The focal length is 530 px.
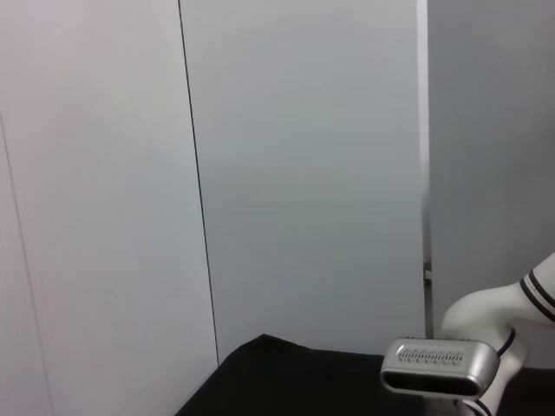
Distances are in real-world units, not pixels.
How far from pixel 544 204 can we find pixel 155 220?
96.4 centimetres

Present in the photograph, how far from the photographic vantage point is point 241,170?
936 mm

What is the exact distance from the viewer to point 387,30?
830 millimetres

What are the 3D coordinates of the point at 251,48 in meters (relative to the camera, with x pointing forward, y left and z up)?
(0.886, 0.033, 0.271)

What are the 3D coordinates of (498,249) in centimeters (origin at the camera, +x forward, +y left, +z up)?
(139.5, -59.2, -10.1)

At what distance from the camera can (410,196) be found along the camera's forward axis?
0.871m

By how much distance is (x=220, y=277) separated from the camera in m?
0.996

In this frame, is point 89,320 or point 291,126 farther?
point 291,126

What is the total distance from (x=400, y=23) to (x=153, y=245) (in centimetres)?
52.0

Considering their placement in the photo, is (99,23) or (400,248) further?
(400,248)

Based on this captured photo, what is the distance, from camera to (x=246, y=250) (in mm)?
968

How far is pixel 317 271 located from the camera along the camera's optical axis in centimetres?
93.9

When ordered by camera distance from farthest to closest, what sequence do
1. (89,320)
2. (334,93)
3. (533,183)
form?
(533,183), (334,93), (89,320)

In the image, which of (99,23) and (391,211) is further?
(391,211)

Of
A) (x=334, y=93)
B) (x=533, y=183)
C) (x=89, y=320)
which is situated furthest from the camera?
(x=533, y=183)

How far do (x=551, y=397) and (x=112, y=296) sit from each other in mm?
654

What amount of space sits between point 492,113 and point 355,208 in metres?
0.652

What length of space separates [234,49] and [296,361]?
1.791ft

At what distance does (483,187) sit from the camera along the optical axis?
1.389m

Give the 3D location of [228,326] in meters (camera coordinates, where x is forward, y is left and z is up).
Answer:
(1.015, 0.083, -0.222)

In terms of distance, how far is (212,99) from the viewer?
3.019 feet

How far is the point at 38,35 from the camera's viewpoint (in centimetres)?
63.7

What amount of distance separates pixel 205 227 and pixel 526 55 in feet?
2.891
